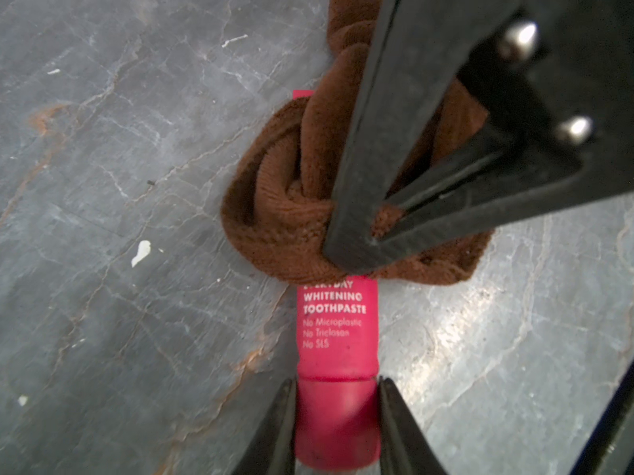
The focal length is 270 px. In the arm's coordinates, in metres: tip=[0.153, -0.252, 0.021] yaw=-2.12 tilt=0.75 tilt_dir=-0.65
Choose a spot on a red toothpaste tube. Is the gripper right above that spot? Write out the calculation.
Red toothpaste tube: pixel (337, 439)
Spot straight below the gripper: (332, 380)
Gap right in the image ≈ -0.001 m
Gap up in the image ≈ -0.009 m
Image right, in the arm's axes = (cos(yaw), sin(yaw)) = (cos(-2.12), sin(-2.12)) = (-0.522, -0.853)
Image up, in the arm's axes = (-sin(yaw), cos(yaw)) = (0.853, -0.522)
Move = gap right × image right + gap up × image up = -0.001 × (-0.522, -0.853) + (-0.009) × (0.853, -0.522) = (-0.007, 0.006) m
Goal = tip + move = (0.153, -0.252) + (-0.007, 0.006) = (0.146, -0.246) m
Distance to move = √((-0.007)² + 0.006²) = 0.009 m
Lined up (within 0.02 m)? 0.009 < 0.02, so yes
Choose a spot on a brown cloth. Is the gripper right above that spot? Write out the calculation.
Brown cloth: pixel (276, 203)
Spot straight below the gripper: (332, 380)
Gap right in the image ≈ -0.021 m
Gap up in the image ≈ 0.056 m
Image right, in the arm's axes = (cos(yaw), sin(yaw)) = (cos(-2.12), sin(-2.12)) = (-0.522, -0.853)
Image up, in the arm's axes = (-sin(yaw), cos(yaw)) = (0.853, -0.522)
Move = gap right × image right + gap up × image up = -0.021 × (-0.522, -0.853) + 0.056 × (0.853, -0.522) = (0.059, -0.011) m
Goal = tip + move = (0.153, -0.252) + (0.059, -0.011) = (0.212, -0.263) m
Distance to move = √(0.059² + (-0.011)²) = 0.060 m
Lined up (within 0.02 m)? 0.060 ≥ 0.02, so no
